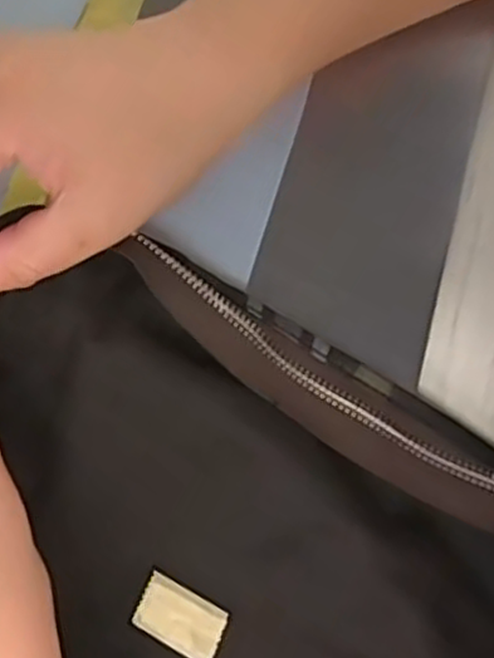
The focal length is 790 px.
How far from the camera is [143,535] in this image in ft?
0.916

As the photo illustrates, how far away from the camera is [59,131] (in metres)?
0.210

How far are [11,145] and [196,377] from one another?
0.105 m

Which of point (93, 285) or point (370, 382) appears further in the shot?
point (370, 382)

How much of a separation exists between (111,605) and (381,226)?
29.0cm

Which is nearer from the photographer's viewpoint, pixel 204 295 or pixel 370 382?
pixel 204 295

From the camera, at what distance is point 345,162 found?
458 mm

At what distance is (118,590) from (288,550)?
5.8 centimetres

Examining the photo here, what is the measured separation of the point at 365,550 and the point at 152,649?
7.7cm

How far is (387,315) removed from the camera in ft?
1.713

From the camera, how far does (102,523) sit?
27.7 centimetres

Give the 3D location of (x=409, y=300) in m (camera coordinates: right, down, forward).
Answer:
(0.097, -0.021, 0.517)

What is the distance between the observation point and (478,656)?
0.302m

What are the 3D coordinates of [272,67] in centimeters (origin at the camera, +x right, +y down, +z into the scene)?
(0.8, -8.3, 24.4)

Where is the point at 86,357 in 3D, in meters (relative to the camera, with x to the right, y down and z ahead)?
(-0.054, 0.009, 0.265)

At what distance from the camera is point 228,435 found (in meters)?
0.275

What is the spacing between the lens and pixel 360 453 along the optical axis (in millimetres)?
297

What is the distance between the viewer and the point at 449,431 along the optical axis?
1.017 feet

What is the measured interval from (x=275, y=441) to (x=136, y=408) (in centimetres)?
4.8

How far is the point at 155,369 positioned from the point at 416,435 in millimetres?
99
